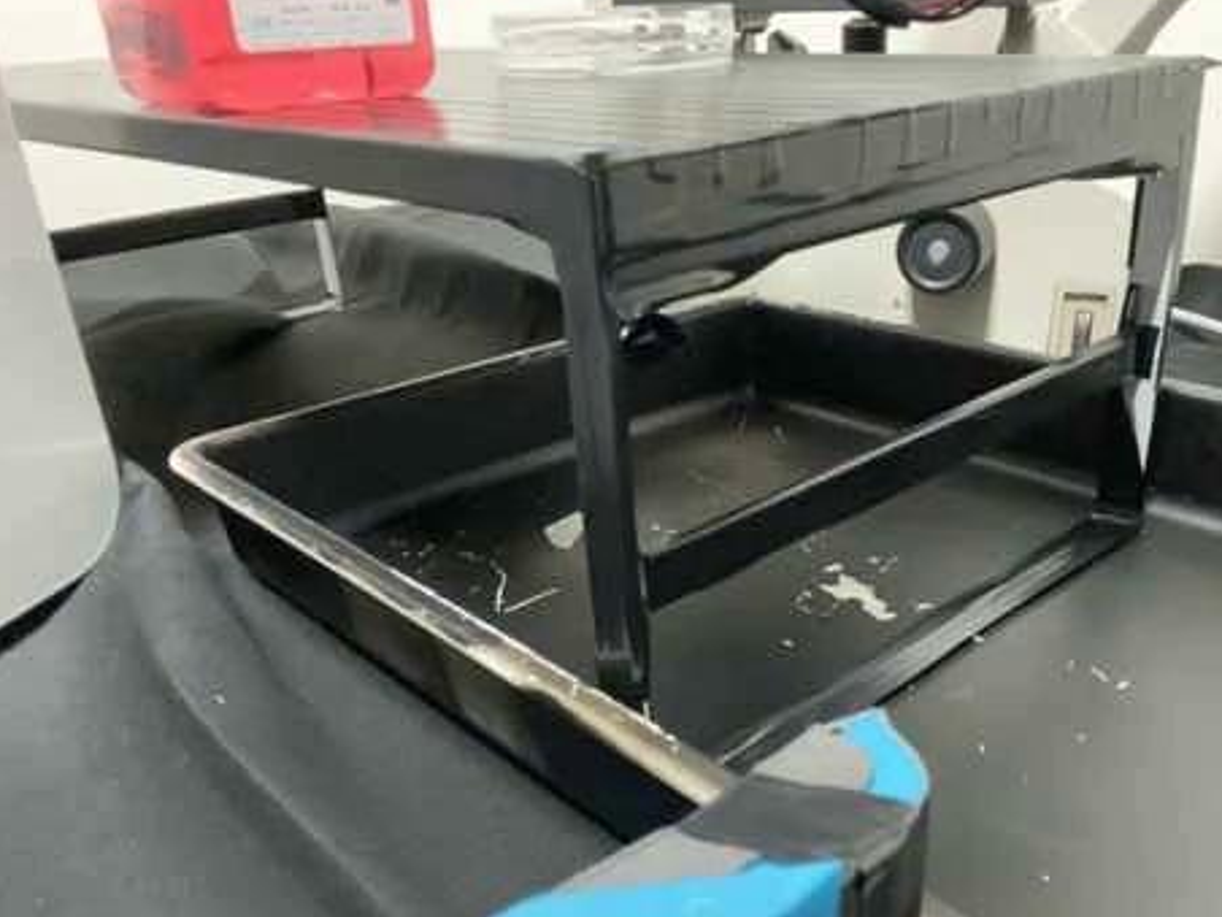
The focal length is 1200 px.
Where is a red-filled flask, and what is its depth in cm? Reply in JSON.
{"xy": [233, 36], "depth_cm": 32.0}
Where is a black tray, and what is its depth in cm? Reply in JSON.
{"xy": [1220, 764], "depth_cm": 31.3}
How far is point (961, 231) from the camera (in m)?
0.546
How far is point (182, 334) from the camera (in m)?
0.622
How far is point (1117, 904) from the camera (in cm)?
26.9
